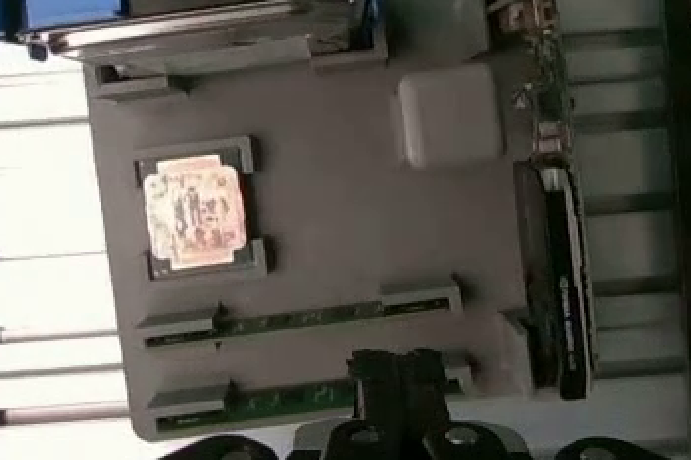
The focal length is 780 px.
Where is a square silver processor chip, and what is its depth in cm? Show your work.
Position in the image: (193, 203)
Edge pixels: (189, 158), (201, 266)
Apparent size = sqrt((201 - 189)**2 + (266 - 158)**2) = 109 px
Physical size ~ 4.9 cm
Distance from the camera = focal length * physical size / apparent size = 780 * 4.9 / 109 = 35.1 cm
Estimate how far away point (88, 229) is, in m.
0.372
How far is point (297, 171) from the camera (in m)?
0.363
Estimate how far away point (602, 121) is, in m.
0.375
